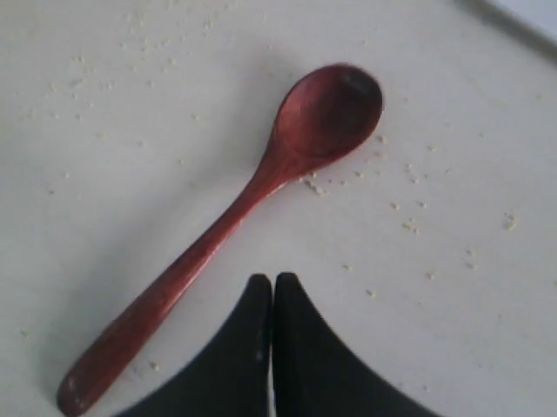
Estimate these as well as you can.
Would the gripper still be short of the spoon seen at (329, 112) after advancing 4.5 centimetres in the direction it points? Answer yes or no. yes
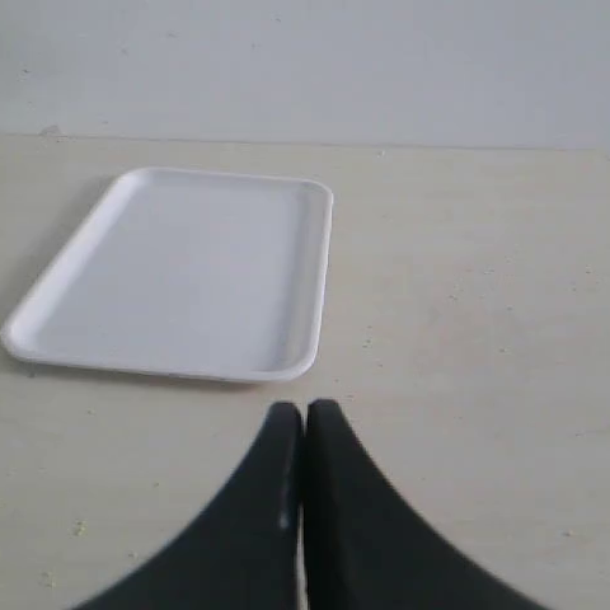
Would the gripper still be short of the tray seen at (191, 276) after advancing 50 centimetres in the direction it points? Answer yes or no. no
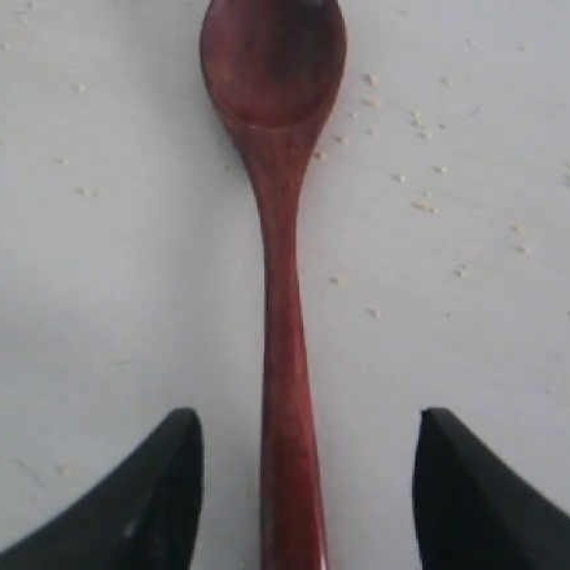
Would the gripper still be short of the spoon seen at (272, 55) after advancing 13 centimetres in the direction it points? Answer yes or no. no
